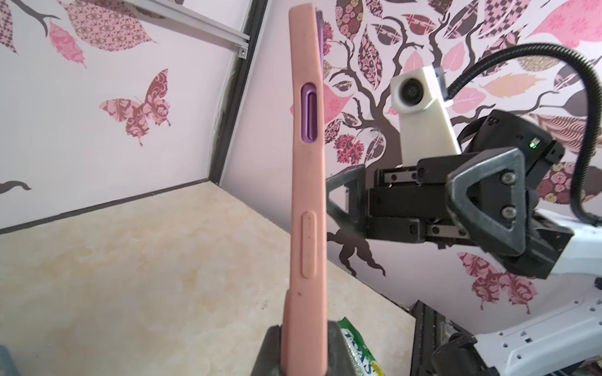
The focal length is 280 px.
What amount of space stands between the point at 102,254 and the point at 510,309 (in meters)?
0.896

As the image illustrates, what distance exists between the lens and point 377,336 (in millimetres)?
590

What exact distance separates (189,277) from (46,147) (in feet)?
1.175

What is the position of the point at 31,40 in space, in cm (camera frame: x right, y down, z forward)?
(-43.7, -22.3, 44.0)

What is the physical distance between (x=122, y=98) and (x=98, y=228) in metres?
0.269

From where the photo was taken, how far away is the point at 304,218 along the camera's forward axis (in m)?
0.080

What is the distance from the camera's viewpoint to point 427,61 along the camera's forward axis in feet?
2.142

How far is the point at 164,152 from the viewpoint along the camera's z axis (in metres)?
0.775

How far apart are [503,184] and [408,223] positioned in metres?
0.076

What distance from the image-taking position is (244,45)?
810 millimetres

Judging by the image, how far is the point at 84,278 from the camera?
0.457 metres

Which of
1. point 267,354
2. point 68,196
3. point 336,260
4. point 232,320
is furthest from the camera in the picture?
point 336,260

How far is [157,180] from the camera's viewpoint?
78.3 cm

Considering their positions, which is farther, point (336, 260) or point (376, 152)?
point (336, 260)

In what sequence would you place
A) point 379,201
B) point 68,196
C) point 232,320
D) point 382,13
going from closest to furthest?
point 379,201 < point 232,320 < point 68,196 < point 382,13

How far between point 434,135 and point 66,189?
2.309 ft

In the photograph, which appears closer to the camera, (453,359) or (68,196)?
(453,359)

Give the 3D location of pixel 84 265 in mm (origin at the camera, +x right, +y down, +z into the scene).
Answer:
(-376, 125, 480)

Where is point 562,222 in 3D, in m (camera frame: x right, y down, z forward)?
(0.279, 0.035, 0.298)

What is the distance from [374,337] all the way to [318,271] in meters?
0.598

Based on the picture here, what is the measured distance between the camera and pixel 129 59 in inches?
23.04

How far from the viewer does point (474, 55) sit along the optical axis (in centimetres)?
61.2

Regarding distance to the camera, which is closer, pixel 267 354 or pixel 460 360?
pixel 267 354
